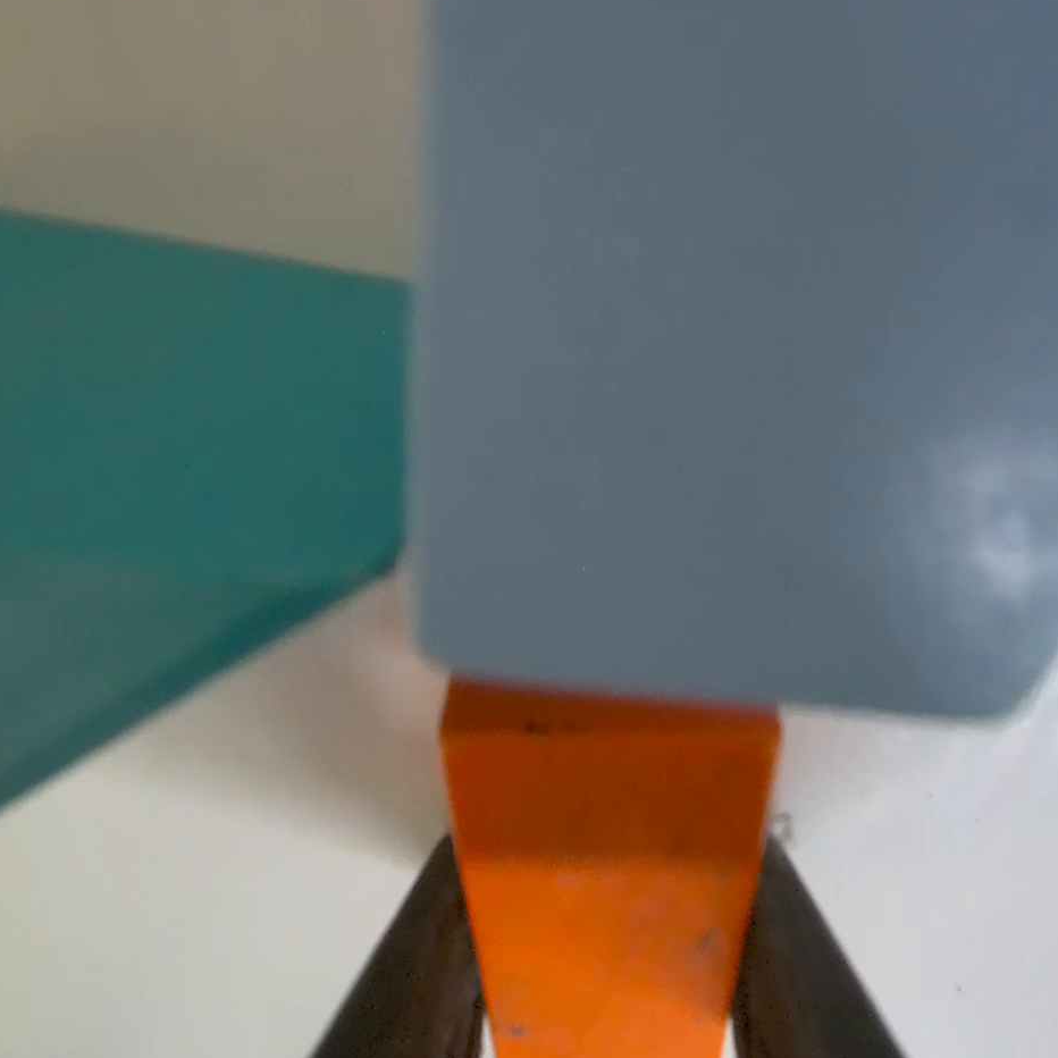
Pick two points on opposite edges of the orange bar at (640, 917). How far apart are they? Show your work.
Real size ~ 2.8 cm
Edge pixels: (467, 901), (745, 928)
Apparent size = sqrt((745 - 467)**2 + (928 - 901)**2) = 279 px
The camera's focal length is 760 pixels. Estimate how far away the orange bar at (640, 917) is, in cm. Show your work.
Depth = focal length * real size / apparent size = 760 * 2.8 / 279 = 7.6 cm
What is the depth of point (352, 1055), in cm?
6.2
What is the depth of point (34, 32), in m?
0.05
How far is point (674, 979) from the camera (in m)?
0.08
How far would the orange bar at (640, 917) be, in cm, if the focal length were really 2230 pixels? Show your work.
Depth = focal length * real size / apparent size = 2230 * 2.8 / 279 = 22.4 cm
